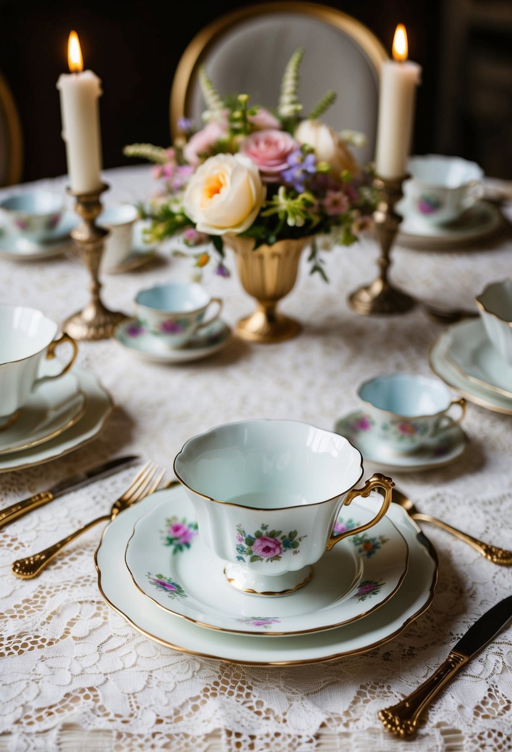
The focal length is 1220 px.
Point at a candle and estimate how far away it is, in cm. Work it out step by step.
Position in the image: (81, 122)
Opposite edges: (73, 31), (86, 192)
Size in the image = √((86 - 73)² + (192 - 31)²) = 162 px
Real size ≈ 12.9 cm
Distance from the camera = focal length · real size / size in the image = 1220 · 12.9 / 162 = 97.1 cm
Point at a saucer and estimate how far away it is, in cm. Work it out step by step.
Position in the image: (260, 644)
Opposite edges: (100, 590), (422, 611)
Size in the image = √((422 - 100)² + (611 - 590)²) = 323 px
Real size ≈ 17.4 cm
Distance from the camera = focal length · real size / size in the image = 1220 · 17.4 / 323 = 65.7 cm
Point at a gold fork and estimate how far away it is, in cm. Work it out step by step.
Position in the image: (117, 507)
Opposite edges: (16, 576), (163, 469)
Size in the image = √((163 - 16)² + (576 - 469)²) = 182 px
Real size ≈ 11.4 cm
Distance from the camera = focal length · real size / size in the image = 1220 · 11.4 / 182 = 76.4 cm
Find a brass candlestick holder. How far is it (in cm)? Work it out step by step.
Position in the image: (92, 258)
Opposite edges: (88, 193), (94, 339)
Size in the image = √((94 - 88)² + (339 - 193)²) = 146 px
Real size ≈ 12.1 cm
Distance from the camera = focal length · real size / size in the image = 1220 · 12.1 / 146 = 101.1 cm
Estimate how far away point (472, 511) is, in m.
0.775
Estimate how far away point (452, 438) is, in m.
0.838
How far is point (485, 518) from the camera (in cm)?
76.7
